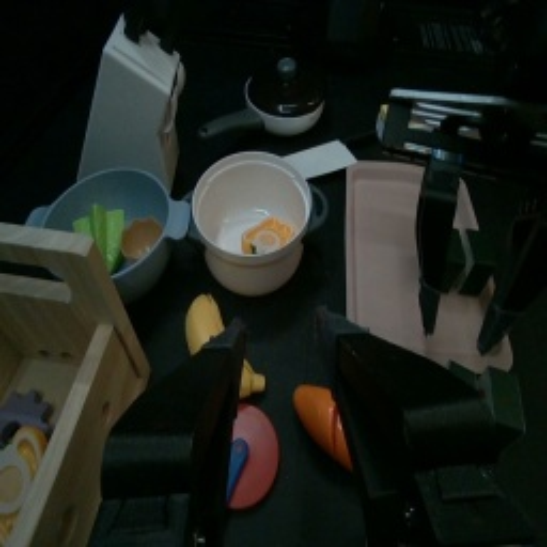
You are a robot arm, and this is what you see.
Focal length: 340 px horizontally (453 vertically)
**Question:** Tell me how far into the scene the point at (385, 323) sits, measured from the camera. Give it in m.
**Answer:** Around 0.340 m.

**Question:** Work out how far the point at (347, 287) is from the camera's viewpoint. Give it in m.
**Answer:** Around 0.357 m.

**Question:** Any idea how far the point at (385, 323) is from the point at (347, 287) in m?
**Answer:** Around 0.048 m.

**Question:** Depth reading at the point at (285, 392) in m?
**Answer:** Around 0.306 m.

